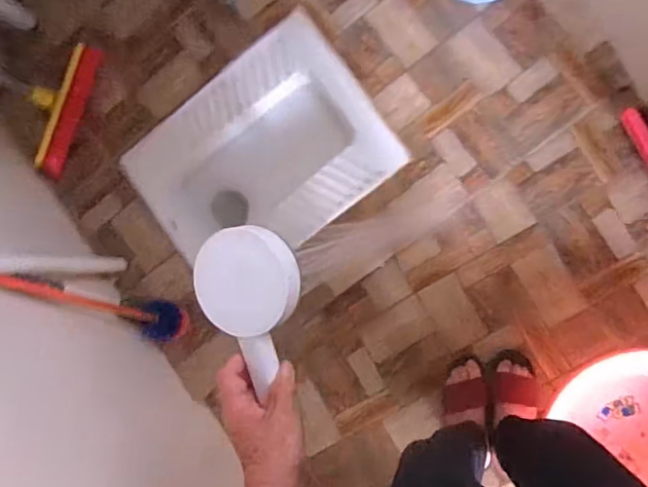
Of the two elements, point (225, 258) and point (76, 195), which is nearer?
point (225, 258)

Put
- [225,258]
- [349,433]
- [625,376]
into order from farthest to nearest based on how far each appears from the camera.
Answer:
[349,433], [625,376], [225,258]

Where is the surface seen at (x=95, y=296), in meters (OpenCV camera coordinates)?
(-0.459, 0.108, 1.156)

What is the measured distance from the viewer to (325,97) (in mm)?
1244

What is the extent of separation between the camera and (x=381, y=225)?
1218 millimetres

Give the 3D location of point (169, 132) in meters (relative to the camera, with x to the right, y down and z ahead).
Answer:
(-0.343, -0.248, 1.291)

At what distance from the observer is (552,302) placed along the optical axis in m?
1.152

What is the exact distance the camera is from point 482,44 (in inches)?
45.80

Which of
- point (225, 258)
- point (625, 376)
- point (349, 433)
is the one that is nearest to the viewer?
point (225, 258)

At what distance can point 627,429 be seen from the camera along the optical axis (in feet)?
3.685

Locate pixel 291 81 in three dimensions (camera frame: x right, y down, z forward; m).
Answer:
(-0.068, -0.357, 1.259)

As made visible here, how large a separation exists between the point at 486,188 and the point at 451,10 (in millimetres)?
375

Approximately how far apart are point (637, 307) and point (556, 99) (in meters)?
0.459

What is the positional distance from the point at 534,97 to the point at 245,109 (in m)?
0.618

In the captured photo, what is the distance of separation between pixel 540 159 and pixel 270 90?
60.5 cm

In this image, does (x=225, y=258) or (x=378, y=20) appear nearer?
(x=225, y=258)

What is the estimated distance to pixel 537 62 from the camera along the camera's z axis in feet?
3.803

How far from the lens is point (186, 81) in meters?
1.304

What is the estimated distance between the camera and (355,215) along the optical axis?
122.2 centimetres

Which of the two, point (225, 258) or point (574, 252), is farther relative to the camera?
point (574, 252)

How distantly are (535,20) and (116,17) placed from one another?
0.931 m

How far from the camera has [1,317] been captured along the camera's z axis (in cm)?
96.9

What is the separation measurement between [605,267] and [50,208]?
1.199 metres
